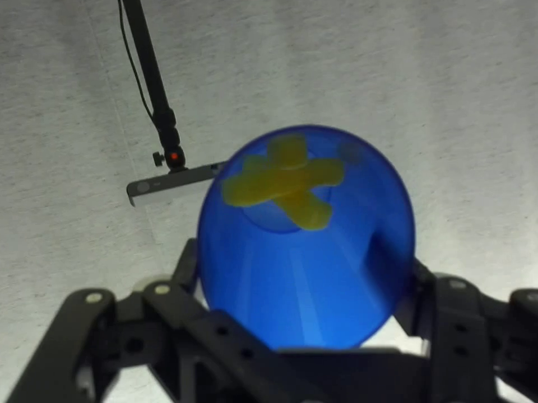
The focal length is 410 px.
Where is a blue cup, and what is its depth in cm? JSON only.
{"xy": [309, 284], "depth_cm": 16.0}
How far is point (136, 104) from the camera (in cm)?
102.1
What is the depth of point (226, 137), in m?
1.03
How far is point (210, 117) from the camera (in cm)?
102.1
